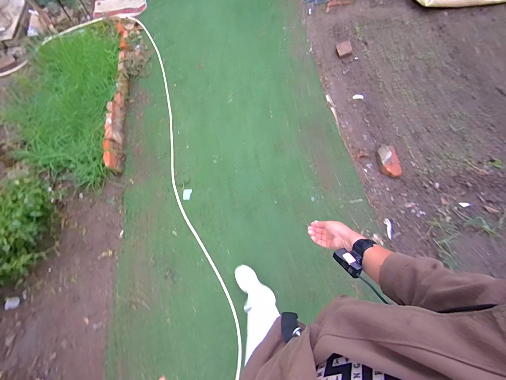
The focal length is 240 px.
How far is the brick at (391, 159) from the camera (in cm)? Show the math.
Endpoints: (384, 145), (394, 177)
Real size ≈ 22.5 cm
Apparent size = √((394 − 384)² + (177 − 145)²) = 34 px
Depth = focal length × real size ÷ apparent size = 240 × 22.5 ÷ 34 = 158.8 cm
